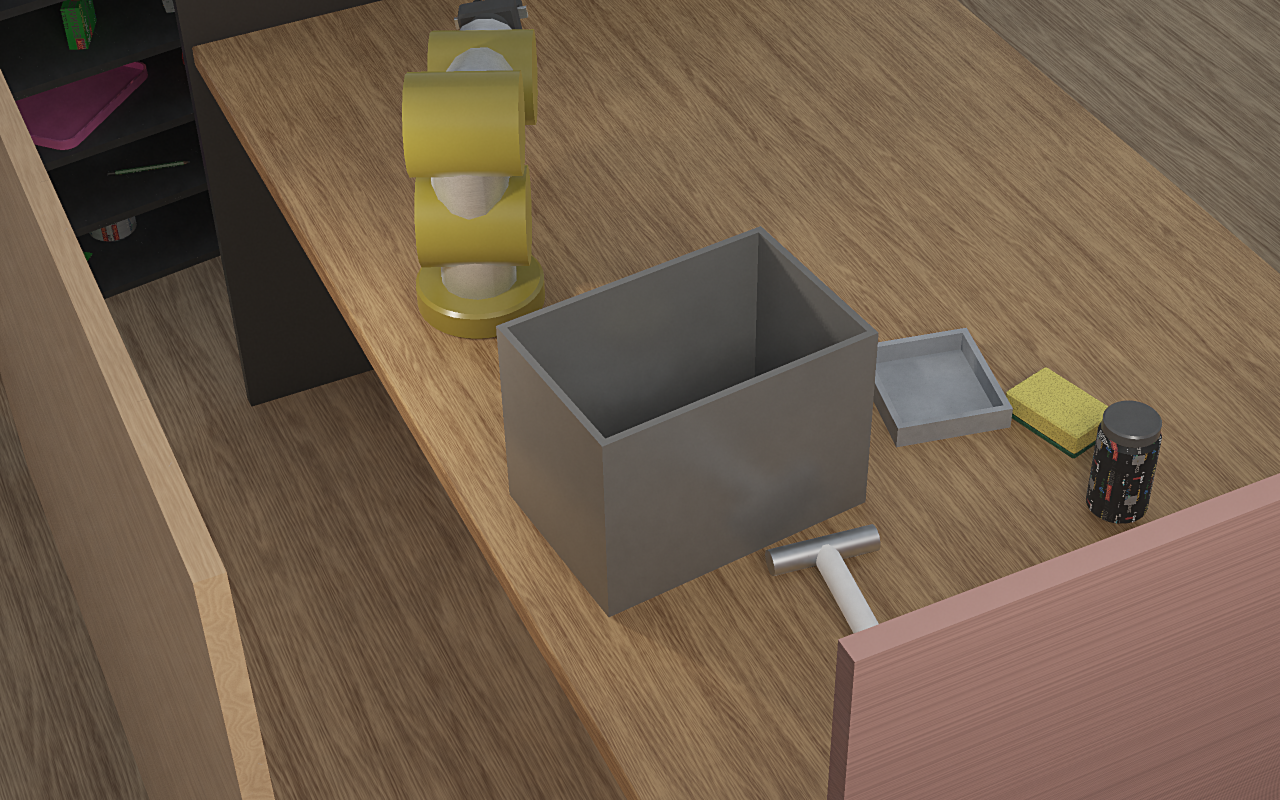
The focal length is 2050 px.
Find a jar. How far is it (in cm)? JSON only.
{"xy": [1124, 462], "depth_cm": 197.8}
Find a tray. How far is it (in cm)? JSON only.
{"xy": [937, 388], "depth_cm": 219.4}
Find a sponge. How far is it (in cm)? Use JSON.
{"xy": [1057, 411], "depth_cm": 212.1}
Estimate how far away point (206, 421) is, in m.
3.143
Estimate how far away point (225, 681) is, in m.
1.232
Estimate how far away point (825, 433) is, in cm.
196.9
